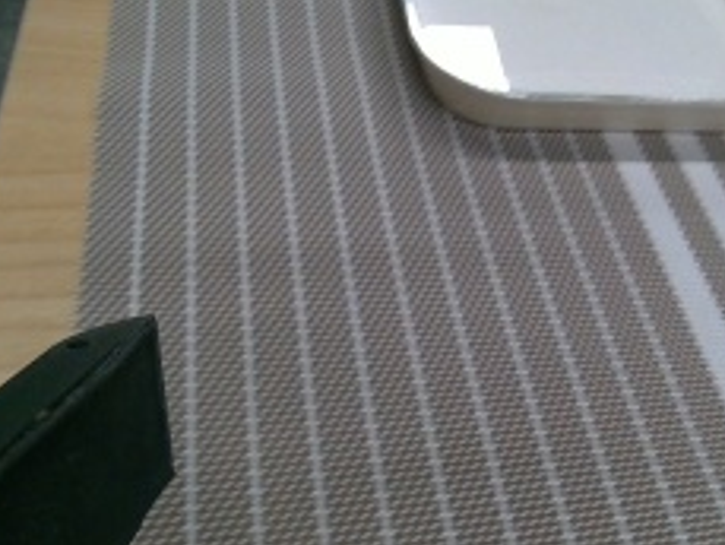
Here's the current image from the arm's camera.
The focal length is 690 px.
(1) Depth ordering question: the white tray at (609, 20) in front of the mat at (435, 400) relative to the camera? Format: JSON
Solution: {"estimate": false}
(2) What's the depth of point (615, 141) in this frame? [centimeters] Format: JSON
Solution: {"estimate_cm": 21.5}
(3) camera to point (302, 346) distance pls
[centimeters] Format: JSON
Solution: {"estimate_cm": 16.3}
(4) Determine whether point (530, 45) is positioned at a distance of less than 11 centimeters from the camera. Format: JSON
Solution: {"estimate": false}
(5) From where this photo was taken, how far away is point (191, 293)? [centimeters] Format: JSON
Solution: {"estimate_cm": 16.9}
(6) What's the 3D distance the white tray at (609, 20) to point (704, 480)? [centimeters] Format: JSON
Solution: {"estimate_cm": 17.7}
